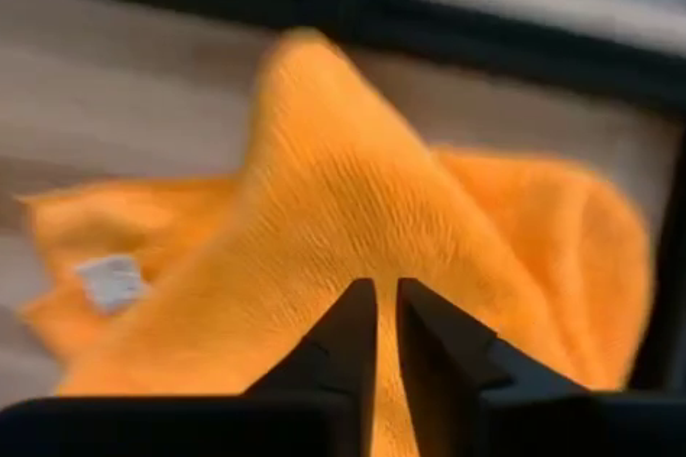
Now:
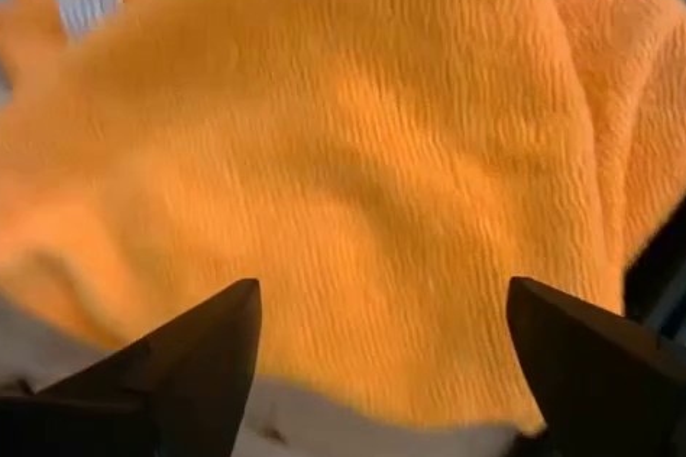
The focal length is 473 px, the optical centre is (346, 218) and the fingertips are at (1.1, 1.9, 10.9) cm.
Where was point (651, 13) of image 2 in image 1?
[562, 191]
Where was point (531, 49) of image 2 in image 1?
[472, 256]
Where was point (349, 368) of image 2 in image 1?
out of view
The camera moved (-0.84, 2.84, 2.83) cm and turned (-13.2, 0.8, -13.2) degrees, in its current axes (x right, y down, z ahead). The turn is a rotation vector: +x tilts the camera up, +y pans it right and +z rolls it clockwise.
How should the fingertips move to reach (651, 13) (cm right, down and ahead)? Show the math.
In image 1: (562, 191)
Lens distortion: small
Without the rotation = (562, 191) rotated by (13.2, -0.8, 13.2) degrees = (573, 131)
Shift in y = 131 - 13 = 118 px
Pixels from centre = 131 - 218 = -87 px
Depth = (focal length * move down - pixels from centre * move ahead) / shift = (473 * 2.84 - (-87) * 2.83) / 118 = (1343.32 - (-246.21)) / 118 = 1589.53 / 118 = 13.5 cm
Right of the camera: about 8.9 cm
Down from the camera: about -5.9 cm
From the fingertips = (right, down, depth) - fingertips = (8.9, -5.9, 13.5) - (1.1, 1.9, 10.9) = (7.8, -7.8, 2.6) cm
If I closed now, would that point be between the fingertips? no
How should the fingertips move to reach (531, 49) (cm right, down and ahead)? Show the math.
In image 1: (472, 256)
Lens distortion: small
Without the rotation = (472, 256) rotated by (13.2, -0.8, 13.2) degrees = (466, 175)
Shift in y = 175 - 49 = 126 px
Pixels from centre = 175 - 218 = -43 px
Depth = (focal length * move down - pixels from centre * move ahead) / shift = (473 * 2.84 - (-43) * 2.83) / 126 = (1343.32 - (-121.69)) / 126 = 1465.01 / 126 = 11.6 cm
Right of the camera = (x - centre x) * depth / focal length = (531 - 346) * 11.6 / 473 = 4.5 cm
Down from the camera = (y - centre y) * depth / focal length = (49 - 218) * 11.6 / 473 = -4.1 cm
From the fingertips = (right, down, depth) - fingertips = (4.5, -4.1, 11.6) - (1.1, 1.9, 10.9) = (3.4, -6.0, 0.7) cm
If I closed now, would that point be between the fingertips? no
